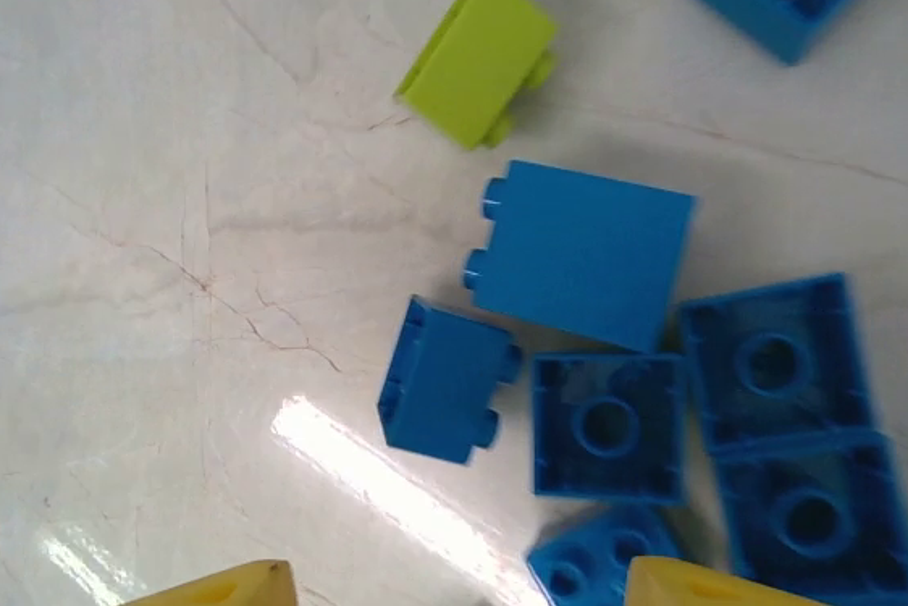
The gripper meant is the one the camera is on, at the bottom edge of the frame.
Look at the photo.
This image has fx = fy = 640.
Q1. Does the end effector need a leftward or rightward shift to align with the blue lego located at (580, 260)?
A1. right

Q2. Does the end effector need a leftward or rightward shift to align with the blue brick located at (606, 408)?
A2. right

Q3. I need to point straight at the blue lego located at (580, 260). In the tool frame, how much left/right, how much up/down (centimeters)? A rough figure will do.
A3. right by 2; up by 3

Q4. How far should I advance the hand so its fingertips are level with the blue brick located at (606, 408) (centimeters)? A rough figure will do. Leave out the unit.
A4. 5

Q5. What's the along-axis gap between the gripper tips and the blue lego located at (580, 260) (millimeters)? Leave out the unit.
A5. 55

